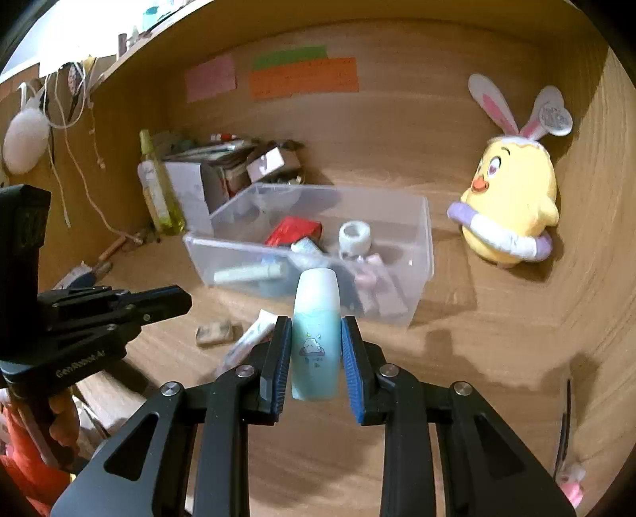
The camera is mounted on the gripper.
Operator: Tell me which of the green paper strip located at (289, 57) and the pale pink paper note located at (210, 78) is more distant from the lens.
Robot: pale pink paper note
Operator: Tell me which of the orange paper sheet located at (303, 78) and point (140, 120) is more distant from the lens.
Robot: point (140, 120)
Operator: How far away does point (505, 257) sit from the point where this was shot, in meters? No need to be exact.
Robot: 0.24
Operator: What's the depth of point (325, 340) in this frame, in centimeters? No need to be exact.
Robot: 11
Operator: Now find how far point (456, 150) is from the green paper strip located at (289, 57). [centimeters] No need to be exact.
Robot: 33
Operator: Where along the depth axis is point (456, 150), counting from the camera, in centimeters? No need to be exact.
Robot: 32
